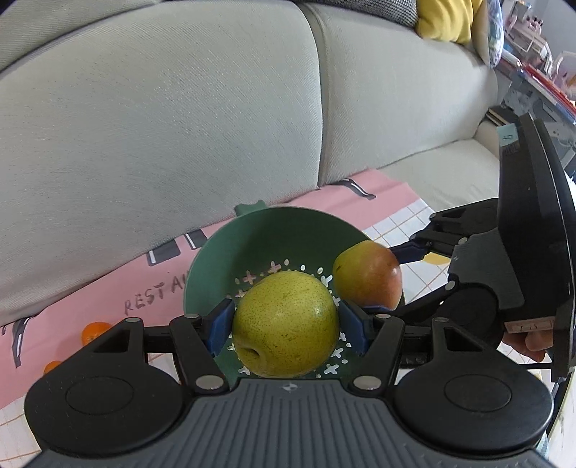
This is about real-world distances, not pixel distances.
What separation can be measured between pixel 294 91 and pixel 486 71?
2.800 ft

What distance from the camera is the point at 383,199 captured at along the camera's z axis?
42.3cm

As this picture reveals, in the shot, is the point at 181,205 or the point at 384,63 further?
the point at 384,63

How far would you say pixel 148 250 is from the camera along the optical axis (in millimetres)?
322

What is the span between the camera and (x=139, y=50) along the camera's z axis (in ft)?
0.662

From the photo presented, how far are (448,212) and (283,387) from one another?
0.631 ft

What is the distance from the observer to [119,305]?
26.3 cm

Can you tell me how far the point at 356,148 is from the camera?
1.492ft

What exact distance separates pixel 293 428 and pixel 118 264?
1.126 feet

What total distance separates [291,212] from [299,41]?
0.248 metres

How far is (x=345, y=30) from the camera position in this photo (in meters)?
0.327

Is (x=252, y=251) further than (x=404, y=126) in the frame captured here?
No

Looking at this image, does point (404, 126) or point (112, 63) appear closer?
point (112, 63)

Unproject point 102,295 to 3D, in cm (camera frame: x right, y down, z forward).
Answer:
(-23.5, 7.0, 26.8)

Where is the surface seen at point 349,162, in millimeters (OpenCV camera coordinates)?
(106, -139, 467)

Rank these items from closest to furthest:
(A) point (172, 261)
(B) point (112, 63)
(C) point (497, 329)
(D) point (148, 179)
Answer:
1. (C) point (497, 329)
2. (B) point (112, 63)
3. (D) point (148, 179)
4. (A) point (172, 261)

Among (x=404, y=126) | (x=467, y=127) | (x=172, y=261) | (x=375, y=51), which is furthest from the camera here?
(x=467, y=127)

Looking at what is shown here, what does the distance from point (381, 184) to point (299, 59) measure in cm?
25.8

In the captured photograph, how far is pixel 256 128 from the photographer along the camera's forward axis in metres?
0.326

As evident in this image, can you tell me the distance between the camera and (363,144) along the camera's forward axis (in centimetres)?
45.7

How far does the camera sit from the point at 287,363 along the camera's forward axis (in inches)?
4.61

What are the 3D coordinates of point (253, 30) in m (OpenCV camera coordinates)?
(-0.048, -0.262, 0.262)

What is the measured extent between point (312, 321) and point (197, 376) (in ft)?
0.231
